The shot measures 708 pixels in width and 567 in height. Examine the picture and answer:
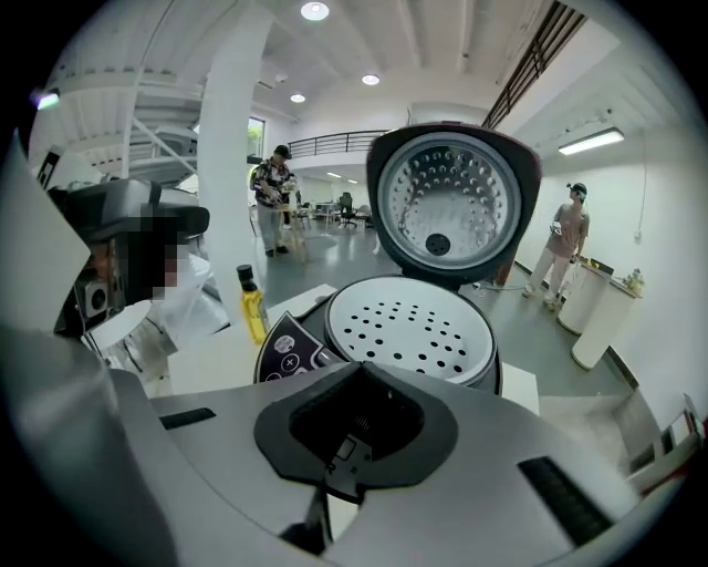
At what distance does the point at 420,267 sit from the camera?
319mm

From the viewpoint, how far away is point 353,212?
17.614ft

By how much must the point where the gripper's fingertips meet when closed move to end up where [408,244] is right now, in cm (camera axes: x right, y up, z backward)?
(10.1, 13.1, -22.3)

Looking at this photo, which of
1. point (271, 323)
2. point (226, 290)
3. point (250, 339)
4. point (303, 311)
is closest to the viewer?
point (250, 339)

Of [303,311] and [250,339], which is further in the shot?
[303,311]

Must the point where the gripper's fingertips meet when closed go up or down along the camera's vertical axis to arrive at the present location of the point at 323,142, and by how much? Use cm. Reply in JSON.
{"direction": "up", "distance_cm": 557.0}

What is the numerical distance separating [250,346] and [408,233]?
1.546 ft

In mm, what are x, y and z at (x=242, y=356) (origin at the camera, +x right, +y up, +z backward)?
(-296, -183, -341)

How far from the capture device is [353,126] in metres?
4.881

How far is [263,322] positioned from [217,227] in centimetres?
87.6

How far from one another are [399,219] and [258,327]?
1.320 feet

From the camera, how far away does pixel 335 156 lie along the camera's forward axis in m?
5.495

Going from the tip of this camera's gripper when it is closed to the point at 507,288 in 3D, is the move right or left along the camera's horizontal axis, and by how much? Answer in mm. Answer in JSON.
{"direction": "right", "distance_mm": 2112}

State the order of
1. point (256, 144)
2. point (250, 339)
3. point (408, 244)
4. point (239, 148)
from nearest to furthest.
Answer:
point (408, 244)
point (250, 339)
point (239, 148)
point (256, 144)

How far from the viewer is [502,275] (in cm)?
193.0

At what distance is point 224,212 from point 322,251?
2109mm

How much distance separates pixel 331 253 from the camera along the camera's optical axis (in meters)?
2.848

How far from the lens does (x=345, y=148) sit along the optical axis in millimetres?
5346

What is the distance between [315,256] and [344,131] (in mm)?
5756

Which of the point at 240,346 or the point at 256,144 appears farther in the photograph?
the point at 256,144

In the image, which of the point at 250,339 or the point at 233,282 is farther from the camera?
the point at 233,282

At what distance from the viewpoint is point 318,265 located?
2.373 m

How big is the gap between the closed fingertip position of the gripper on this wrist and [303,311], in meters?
0.464

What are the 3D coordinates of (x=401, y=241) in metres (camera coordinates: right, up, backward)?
(0.078, 0.081, -0.328)

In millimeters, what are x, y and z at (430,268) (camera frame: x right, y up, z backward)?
(133, 27, -312)

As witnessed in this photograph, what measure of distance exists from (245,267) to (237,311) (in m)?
1.075

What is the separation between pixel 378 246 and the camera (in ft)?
9.138
